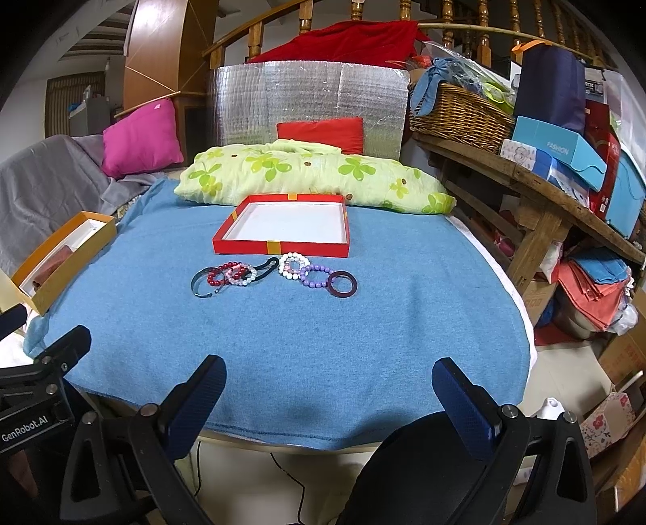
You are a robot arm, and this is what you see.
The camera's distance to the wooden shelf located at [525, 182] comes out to 39.7 cm.
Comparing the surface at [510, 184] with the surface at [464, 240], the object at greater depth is the surface at [464, 240].
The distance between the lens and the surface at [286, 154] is 67.0 cm.
